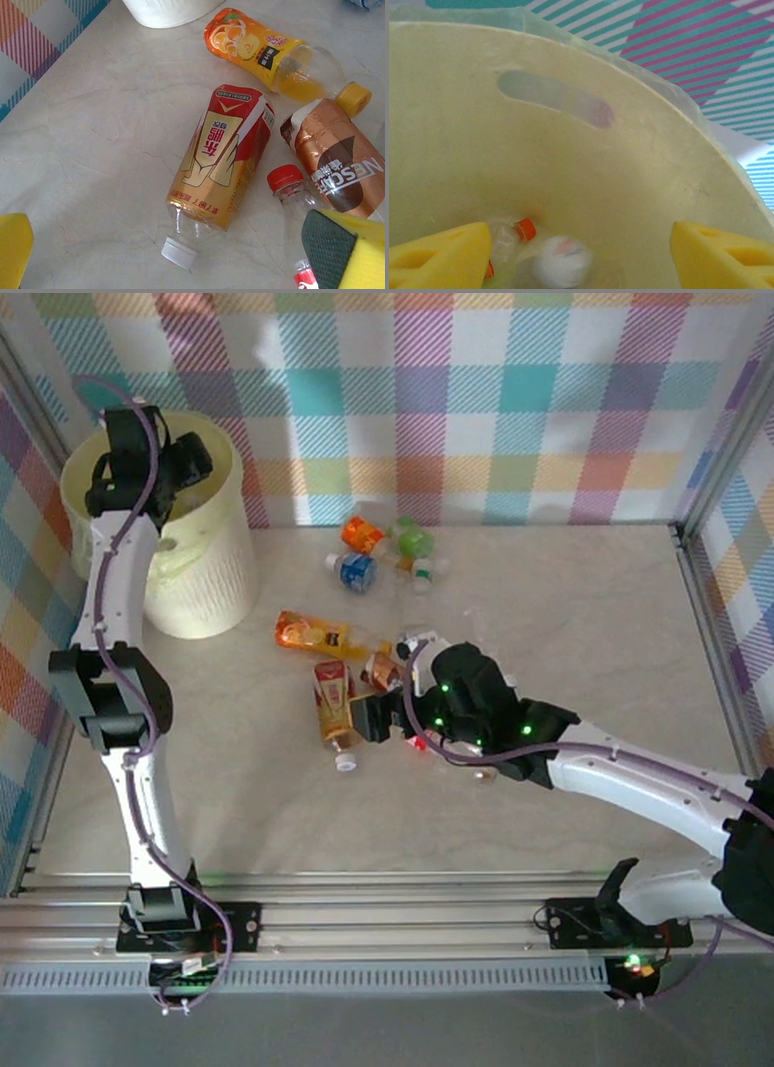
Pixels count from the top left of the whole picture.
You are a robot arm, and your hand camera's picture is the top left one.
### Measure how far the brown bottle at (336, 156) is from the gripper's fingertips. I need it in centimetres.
18.7 centimetres

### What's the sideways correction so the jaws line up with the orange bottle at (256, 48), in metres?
right by 0.104 metres

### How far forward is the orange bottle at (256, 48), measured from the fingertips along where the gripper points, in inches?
9.8 inches

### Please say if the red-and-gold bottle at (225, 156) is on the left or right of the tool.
right

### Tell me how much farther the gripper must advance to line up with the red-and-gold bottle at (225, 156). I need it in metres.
0.144 metres

